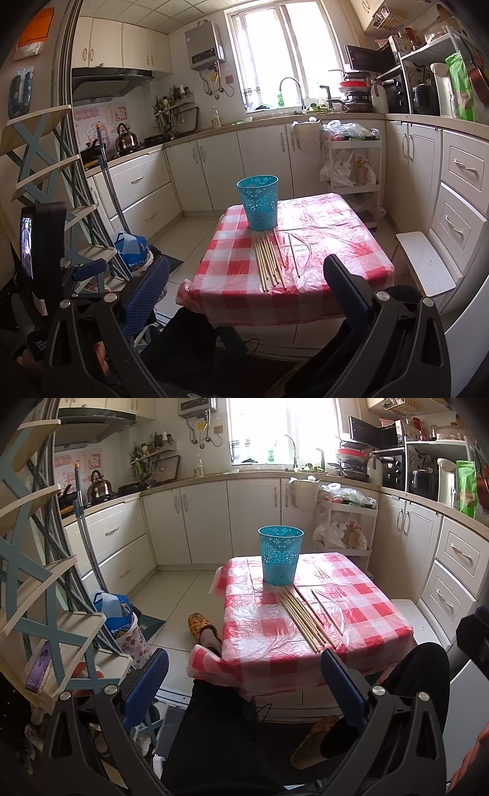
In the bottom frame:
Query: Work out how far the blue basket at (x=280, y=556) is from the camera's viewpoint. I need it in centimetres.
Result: The blue basket at (x=280, y=556) sits about 50.8 centimetres away.
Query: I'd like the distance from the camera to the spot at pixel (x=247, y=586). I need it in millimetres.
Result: I'd estimate 574 millimetres.
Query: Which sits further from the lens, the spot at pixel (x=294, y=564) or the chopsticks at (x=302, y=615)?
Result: The spot at pixel (x=294, y=564), I'd say.
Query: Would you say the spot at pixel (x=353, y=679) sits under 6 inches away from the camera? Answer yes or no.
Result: yes
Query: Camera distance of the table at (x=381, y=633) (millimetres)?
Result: Around 361 millimetres.
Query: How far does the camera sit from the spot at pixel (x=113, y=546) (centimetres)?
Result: About 106.7 centimetres from the camera.
